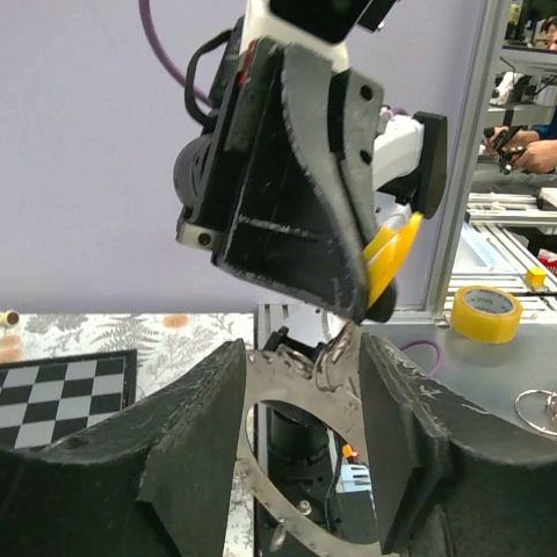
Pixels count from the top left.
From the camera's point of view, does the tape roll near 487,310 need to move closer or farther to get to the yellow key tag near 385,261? closer
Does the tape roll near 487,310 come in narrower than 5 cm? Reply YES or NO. NO
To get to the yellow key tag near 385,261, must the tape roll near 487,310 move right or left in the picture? left
